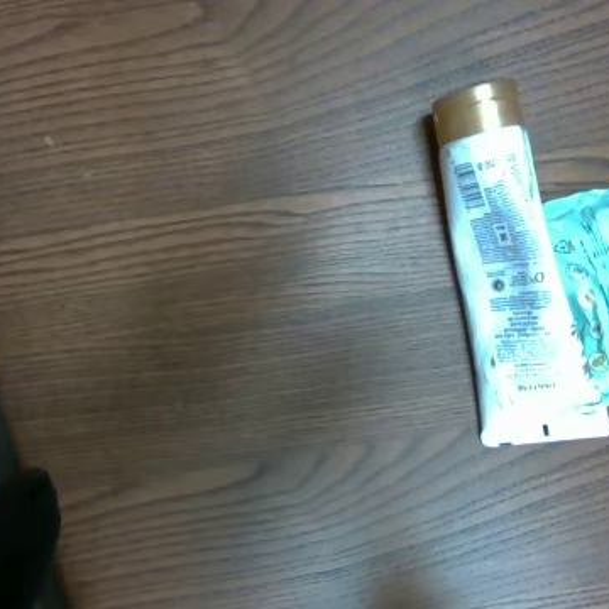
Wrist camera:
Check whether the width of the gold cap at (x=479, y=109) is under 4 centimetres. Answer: Yes.
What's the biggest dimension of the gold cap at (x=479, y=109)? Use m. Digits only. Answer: 0.046
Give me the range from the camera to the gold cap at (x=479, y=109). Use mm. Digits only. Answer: 293
